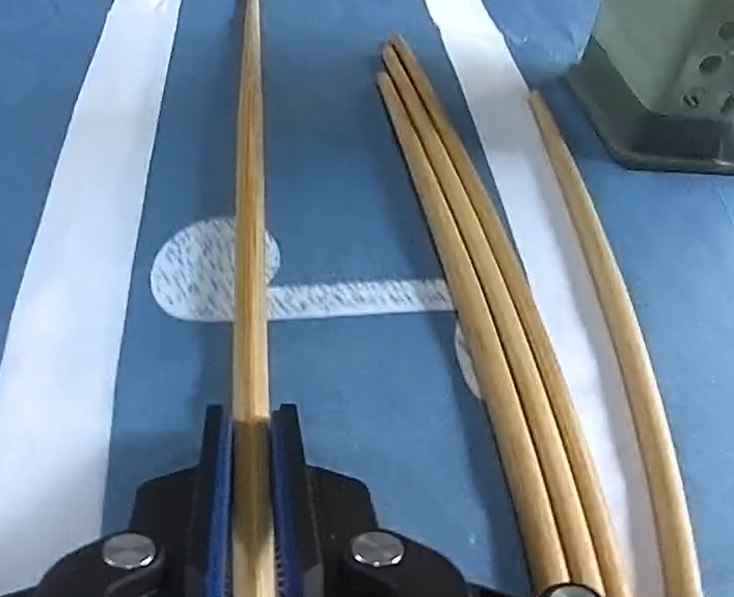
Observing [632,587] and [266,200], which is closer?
[632,587]

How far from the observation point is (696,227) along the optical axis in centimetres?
20.1

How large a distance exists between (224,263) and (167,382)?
0.120 ft

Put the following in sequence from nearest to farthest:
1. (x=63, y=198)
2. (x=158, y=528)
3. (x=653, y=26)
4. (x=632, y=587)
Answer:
(x=158, y=528) → (x=632, y=587) → (x=63, y=198) → (x=653, y=26)

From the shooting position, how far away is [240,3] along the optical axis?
23.5 centimetres

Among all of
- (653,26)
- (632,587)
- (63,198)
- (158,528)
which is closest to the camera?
(158,528)

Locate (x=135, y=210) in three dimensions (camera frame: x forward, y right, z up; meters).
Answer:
(0.164, -0.062, 0.024)

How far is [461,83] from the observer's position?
22.4 centimetres

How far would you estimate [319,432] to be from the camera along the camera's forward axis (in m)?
0.136

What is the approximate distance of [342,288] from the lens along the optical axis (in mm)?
160

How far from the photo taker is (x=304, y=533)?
7.8cm

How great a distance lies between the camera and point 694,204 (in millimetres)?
208

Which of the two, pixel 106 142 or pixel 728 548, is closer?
pixel 728 548

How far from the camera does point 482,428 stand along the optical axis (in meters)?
0.143

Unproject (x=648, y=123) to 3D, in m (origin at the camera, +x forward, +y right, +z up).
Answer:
(0.201, 0.100, 0.058)

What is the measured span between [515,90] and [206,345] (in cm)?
15.4

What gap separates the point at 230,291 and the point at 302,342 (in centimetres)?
2.2

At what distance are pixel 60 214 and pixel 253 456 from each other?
3.62 inches

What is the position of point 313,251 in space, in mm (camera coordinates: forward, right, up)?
(165, -14, 12)

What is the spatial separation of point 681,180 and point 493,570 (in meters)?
0.163

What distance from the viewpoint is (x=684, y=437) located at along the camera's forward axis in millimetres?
150

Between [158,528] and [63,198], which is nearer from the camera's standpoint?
[158,528]

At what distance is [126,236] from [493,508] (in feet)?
0.370
